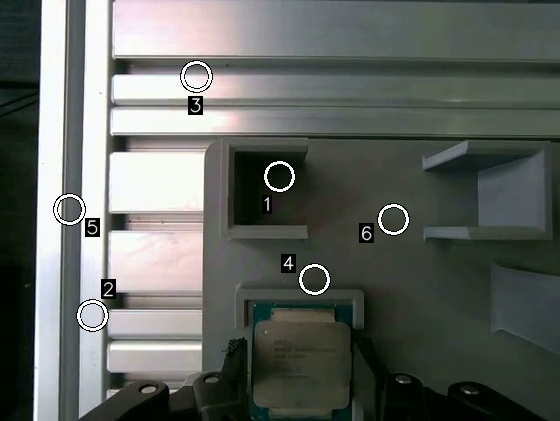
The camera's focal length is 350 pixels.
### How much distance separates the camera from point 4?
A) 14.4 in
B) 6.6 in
B

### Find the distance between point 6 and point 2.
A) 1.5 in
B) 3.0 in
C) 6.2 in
C

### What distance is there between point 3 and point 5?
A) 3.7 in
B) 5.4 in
A

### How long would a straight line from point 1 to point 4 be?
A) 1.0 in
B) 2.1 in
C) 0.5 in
B

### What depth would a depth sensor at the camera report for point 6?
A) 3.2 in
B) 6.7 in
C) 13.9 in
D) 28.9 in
B

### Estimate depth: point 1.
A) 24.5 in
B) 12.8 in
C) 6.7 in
C

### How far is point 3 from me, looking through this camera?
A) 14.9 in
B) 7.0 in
B

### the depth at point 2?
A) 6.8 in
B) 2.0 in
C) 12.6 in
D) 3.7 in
A

